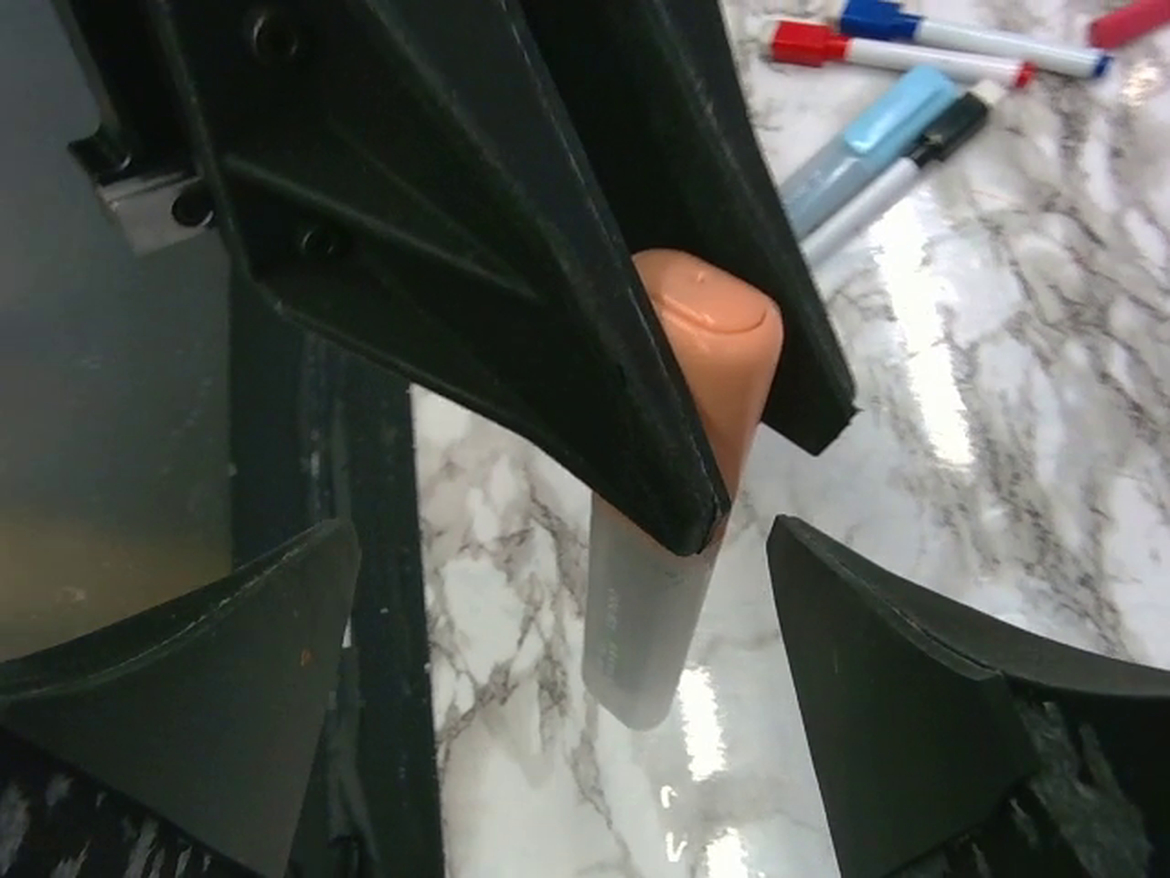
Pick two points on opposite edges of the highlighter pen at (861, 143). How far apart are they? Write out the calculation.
Physical size ~ 2.2 cm
Opposite edges: (847, 128), (883, 169)
Apparent size = sqrt((883 - 847)**2 + (169 - 128)**2) = 55 px
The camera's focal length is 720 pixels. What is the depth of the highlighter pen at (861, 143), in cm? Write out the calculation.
Distance from the camera = focal length * physical size / apparent size = 720 * 2.2 / 55 = 28.8 cm
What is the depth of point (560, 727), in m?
0.310
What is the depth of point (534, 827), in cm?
30.7
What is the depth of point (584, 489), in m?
0.325
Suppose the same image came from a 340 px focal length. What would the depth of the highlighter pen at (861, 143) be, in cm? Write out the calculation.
Distance from the camera = focal length * physical size / apparent size = 340 * 2.2 / 55 = 13.6 cm
